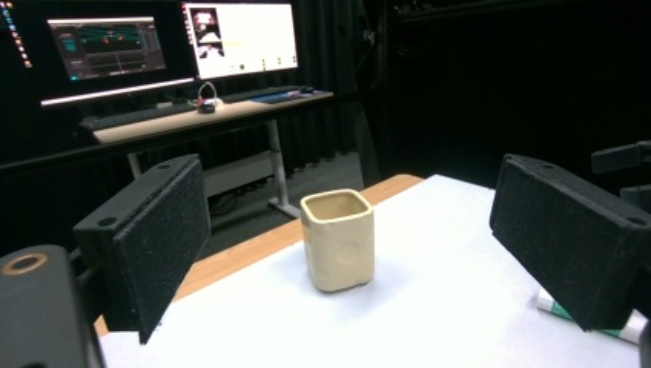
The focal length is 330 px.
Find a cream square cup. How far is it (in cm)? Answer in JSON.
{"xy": [338, 220], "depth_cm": 38.6}
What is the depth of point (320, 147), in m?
2.772
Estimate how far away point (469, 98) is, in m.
1.382
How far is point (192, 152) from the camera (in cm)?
206.7
